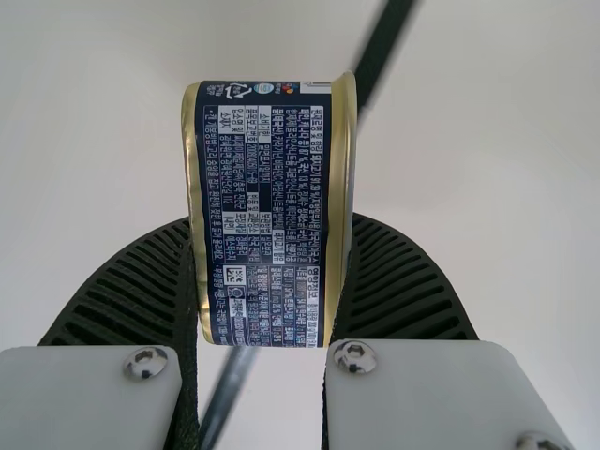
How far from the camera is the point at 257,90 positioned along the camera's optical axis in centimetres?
9.7

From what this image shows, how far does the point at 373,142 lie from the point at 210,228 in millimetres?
163

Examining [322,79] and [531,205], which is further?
[531,205]

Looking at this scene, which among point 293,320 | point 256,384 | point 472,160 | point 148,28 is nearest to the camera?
point 293,320

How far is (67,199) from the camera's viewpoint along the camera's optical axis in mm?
240

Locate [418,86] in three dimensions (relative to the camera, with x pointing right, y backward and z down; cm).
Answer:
(7.5, -23.3, -8.8)

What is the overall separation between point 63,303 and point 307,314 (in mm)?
224

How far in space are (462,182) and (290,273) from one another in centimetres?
18.4

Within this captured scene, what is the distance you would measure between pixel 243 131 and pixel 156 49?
16.7 centimetres

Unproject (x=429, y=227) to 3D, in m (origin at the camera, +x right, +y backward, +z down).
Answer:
(0.089, -0.254, 0.002)

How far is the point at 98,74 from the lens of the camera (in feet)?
0.739

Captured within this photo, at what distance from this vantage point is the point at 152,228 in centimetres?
24.6

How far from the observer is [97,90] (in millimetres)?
227

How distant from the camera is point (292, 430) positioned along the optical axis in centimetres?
29.0

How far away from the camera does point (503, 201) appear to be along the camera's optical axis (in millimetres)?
251

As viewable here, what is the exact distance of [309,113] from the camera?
9.7 cm

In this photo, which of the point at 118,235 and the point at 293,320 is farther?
the point at 118,235

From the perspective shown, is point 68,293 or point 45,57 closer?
point 45,57

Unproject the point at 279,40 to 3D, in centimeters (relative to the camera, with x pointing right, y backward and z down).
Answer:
(-1.3, -22.5, -11.3)

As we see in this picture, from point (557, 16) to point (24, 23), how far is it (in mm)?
324

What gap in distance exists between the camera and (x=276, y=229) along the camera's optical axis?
104 mm

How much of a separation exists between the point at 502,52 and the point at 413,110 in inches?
2.58

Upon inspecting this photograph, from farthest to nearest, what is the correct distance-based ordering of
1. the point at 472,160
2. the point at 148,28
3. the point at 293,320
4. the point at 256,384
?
1. the point at 256,384
2. the point at 472,160
3. the point at 148,28
4. the point at 293,320
